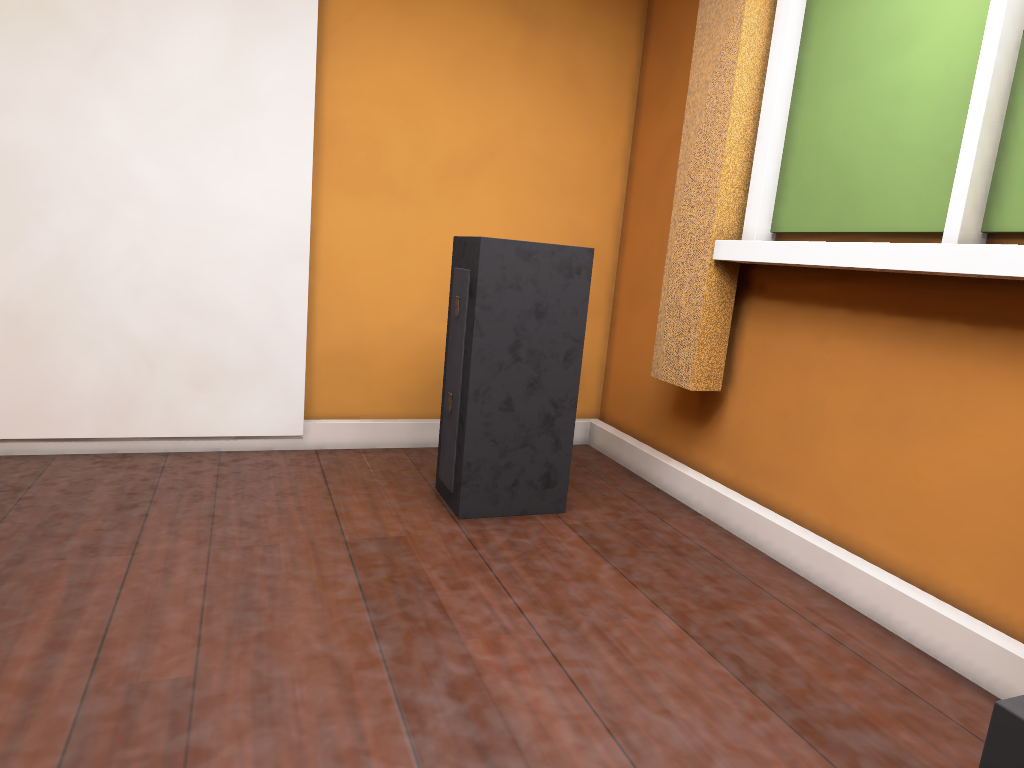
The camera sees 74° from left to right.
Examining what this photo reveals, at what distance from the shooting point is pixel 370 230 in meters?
2.119

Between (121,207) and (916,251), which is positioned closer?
(916,251)

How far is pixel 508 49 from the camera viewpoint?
2.159m

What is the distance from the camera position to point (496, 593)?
1.347 m

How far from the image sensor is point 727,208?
174.1 cm

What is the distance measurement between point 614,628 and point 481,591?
27.1 cm

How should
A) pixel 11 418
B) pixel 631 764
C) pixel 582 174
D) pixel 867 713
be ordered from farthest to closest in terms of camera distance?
pixel 582 174 > pixel 11 418 > pixel 867 713 > pixel 631 764

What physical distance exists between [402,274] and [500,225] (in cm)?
37.2

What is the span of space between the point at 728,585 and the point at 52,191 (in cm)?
194.0

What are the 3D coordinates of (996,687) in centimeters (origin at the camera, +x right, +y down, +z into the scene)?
(82.5, 51.7, 115.0)

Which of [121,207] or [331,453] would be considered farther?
[331,453]

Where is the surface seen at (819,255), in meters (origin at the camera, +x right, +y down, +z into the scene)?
(0.651, -0.272, 1.430)

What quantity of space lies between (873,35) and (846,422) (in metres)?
0.835

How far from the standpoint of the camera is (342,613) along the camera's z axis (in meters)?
1.223

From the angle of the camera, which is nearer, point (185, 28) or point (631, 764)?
point (631, 764)

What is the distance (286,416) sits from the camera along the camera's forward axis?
209.4 centimetres

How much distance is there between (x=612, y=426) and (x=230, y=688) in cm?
169.8

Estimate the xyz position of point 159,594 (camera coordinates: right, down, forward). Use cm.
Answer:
(-64.2, 38.3, 123.0)

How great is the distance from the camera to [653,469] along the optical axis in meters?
2.116

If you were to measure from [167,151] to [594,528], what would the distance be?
5.008 feet

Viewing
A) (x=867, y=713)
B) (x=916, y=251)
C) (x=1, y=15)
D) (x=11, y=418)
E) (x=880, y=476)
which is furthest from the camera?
(x=11, y=418)

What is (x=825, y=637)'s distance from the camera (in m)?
1.294

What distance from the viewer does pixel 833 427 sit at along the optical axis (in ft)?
5.082
